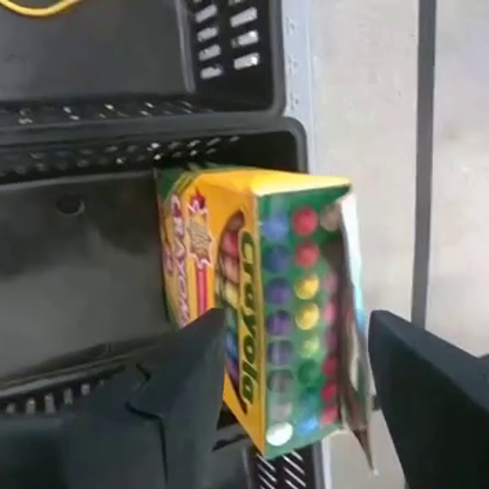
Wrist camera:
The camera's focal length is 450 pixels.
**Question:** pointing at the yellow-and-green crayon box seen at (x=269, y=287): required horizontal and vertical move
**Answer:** Translate 0.4 inches to the left and 0.3 inches up.

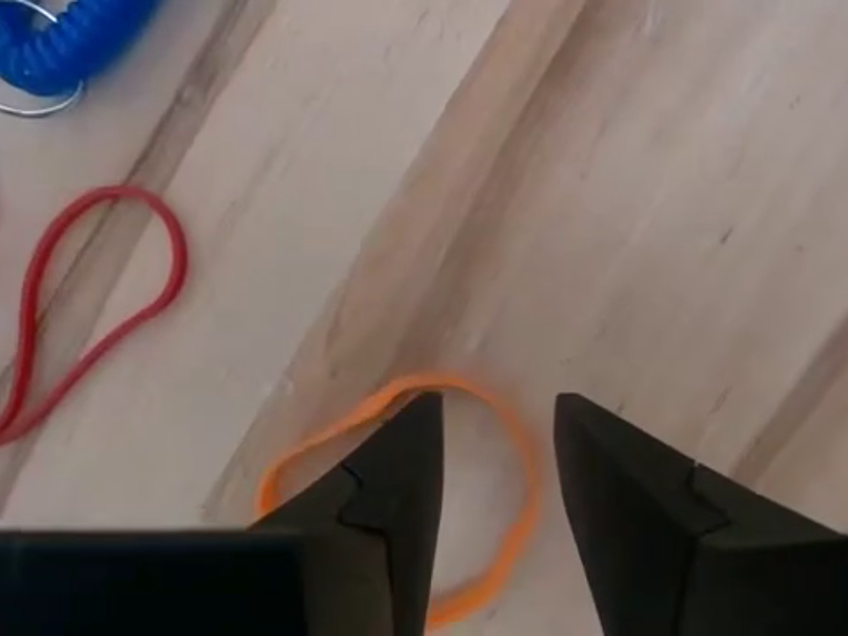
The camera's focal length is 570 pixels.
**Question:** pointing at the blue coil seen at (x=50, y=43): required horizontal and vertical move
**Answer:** Translate 3.6 inches to the left and 2.7 inches up.

